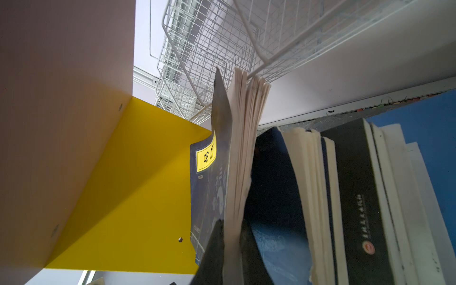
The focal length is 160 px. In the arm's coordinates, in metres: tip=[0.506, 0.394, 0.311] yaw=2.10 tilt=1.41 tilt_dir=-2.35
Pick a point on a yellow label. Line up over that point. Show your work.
Yellow label: at (205, 154)
Where the gripper would land: (266, 236)
Error right in the picture ≈ -0.033 m
Error up in the picture ≈ 0.073 m
Picture right, in the arm's axes = (cos(yaw), sin(yaw)) = (cos(2.10), sin(2.10)) = (-0.505, 0.863)
Picture up, in the arm's axes = (-sin(yaw), cos(yaw)) = (-0.863, -0.505)
Move = error right × picture right + error up × picture up = -0.033 × (-0.505, 0.863) + 0.073 × (-0.863, -0.505) = (-0.046, -0.065) m
Goal = tip + move = (0.506, 0.394) + (-0.046, -0.065) = (0.460, 0.329) m
Distance to move = √((-0.046)² + (-0.065)²) = 0.080 m
Lined up already (within 0.02 m)? 0.080 ≥ 0.02, so no
